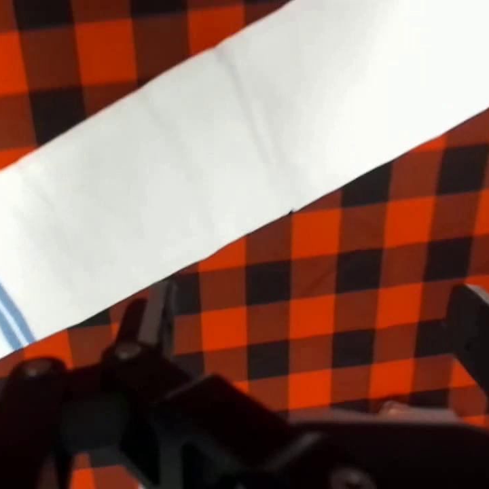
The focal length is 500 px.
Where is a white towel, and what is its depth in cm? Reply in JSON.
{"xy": [348, 77], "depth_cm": 37.6}
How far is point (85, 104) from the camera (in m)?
0.381
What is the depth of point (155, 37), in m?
0.365
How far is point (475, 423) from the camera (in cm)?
52.1
